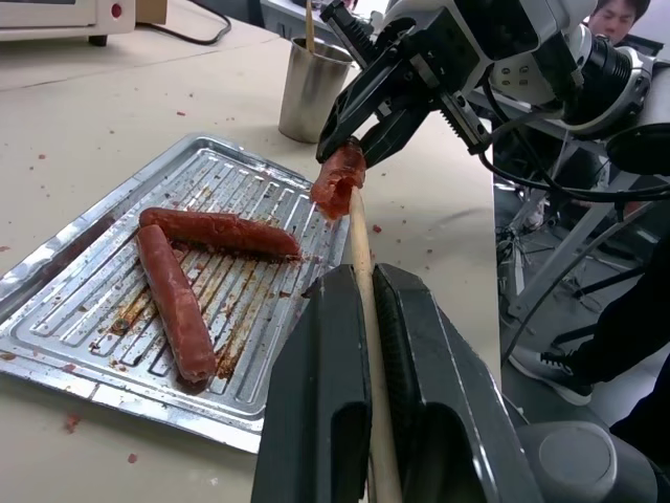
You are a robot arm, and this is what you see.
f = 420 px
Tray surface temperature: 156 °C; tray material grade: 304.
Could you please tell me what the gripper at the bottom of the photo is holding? It is holding a wooden stick.
Farther one, point (116, 454) or the wooden skewer at (361, 261)? Point (116, 454).
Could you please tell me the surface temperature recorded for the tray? 156 °C
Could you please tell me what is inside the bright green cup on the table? The cup is silver, not green; a wooden stick is in it.
Could you estimate how far point (48, 350) is from the camera? Approximately 164 mm.
How far from point (48, 350) is the wooden skewer at (361, 261)? Approximately 138 mm.
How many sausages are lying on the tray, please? Two sausages.
Roughly how far is point (118, 364) from point (280, 396) in the actual scene? Approximately 134 mm.
